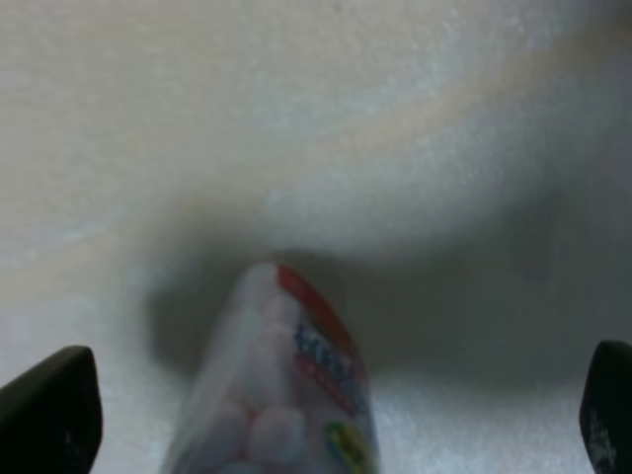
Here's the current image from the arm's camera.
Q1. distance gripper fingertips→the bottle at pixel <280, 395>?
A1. 18 mm

